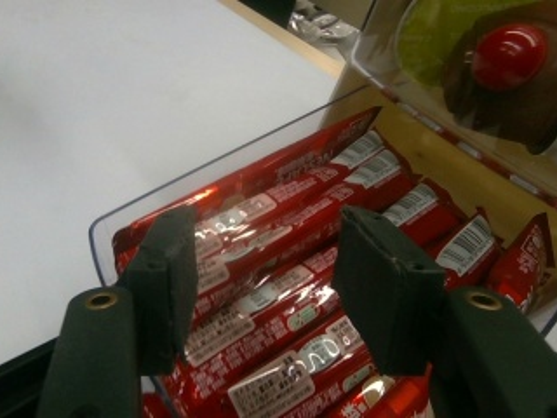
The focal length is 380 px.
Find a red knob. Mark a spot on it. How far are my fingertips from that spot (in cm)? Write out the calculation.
Where the fingertips would meet: pixel (262, 231), depth ≈ 11.2 cm
Red knob: pixel (509, 60), depth ≈ 10.5 cm
Ahead = object depth − fingertip depth = 10.5 − 11.2 = -0.7 cm
Right of the fingertips ≈ 6.9 cm
Down from the fingertips ≈ -4.8 cm
Distance = √(ahead² + right² + down²) = √((-0.7)² + 6.9² + (-4.8)²) = 8.4 cm
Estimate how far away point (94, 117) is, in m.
0.28
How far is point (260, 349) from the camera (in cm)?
12.4
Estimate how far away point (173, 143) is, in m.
0.27
